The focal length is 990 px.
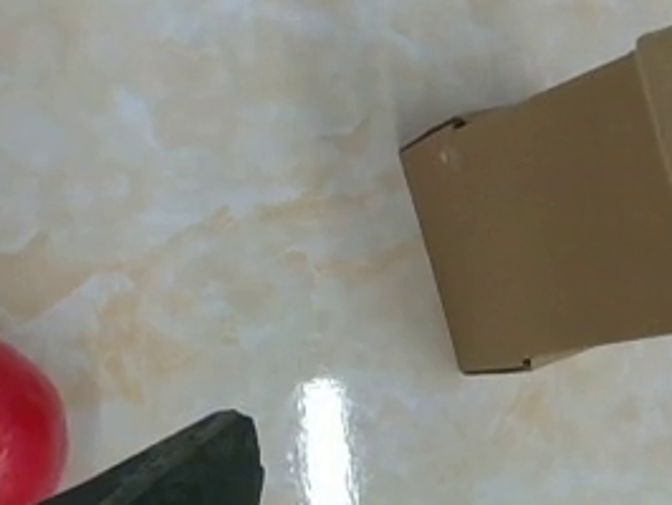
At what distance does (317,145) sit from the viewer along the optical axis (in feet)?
1.503

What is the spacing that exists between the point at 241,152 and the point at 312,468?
0.139 meters

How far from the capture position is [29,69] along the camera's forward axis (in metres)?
0.415

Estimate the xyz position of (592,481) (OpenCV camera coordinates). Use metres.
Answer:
(0.130, 0.117, 0.488)

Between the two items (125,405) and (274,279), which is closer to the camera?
(125,405)

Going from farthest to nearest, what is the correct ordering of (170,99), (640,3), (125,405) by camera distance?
(640,3) > (170,99) > (125,405)

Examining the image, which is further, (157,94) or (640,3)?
(640,3)

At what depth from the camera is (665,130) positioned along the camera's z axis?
33.4cm

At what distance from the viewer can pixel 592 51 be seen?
53.2 cm

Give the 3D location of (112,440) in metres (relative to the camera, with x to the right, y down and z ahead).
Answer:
(-0.085, 0.074, 0.404)

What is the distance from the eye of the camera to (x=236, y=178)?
440 mm

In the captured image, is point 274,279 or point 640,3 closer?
point 274,279

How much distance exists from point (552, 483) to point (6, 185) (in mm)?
278

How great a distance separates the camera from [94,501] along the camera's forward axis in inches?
4.36

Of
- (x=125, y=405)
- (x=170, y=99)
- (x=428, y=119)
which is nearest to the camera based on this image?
(x=125, y=405)

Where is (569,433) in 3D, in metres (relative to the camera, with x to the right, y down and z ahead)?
(0.118, 0.092, 0.487)

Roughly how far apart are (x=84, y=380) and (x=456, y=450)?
16.7 cm

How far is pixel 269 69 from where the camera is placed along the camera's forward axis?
454 mm

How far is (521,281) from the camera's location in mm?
412

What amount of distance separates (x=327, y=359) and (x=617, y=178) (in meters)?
0.157

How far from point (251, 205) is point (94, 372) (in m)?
0.094

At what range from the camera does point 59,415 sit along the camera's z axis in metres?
0.353

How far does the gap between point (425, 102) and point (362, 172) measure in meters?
0.051
